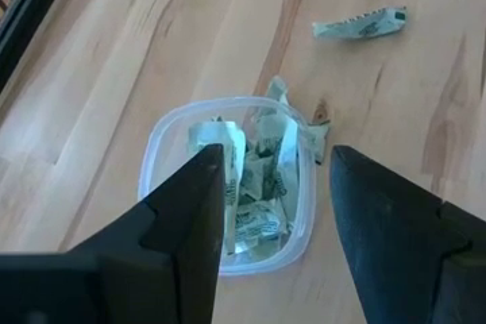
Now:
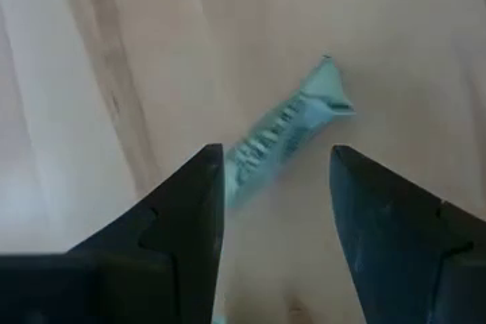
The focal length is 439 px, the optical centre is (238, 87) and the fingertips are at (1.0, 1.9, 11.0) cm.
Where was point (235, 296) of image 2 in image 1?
[298, 87]
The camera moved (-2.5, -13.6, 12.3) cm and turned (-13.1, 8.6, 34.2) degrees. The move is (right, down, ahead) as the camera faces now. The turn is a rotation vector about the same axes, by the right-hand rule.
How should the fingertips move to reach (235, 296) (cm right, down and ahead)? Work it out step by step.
Match in image 1: (298, 87)
Lens distortion: small
Without the rotation = (298, 87) rotated by (13.1, -8.6, -34.2) degrees = (196, -25)
Disparity in y = -25 - 296 = -321 px
Pixels from centre = -25 - 87 = -112 px
Depth = (focal length · move down - pixels from centre · move ahead) / disparity = (439 · (-13.6) - (-112) · 12.3) / (-321) = (-5970.4 - (-1377.6)) / (-321) = -4592.8 / (-321) = 14.3 cm
Right of the camera = (x - centre x) · depth / focal length = (235 - 238) · 14.3 / 439 = -0.1 cm
Down from the camera = (y - centre y) · depth / focal length = (296 - 87) · 14.3 / 439 = 6.8 cm
From the fingertips = (right, down, depth) - fingertips = (-0.1, 6.8, 14.3) - (1.0, 1.9, 11.0) = (-1.1, 4.9, 3.3) cm
Is that point where the fingertips would close? no
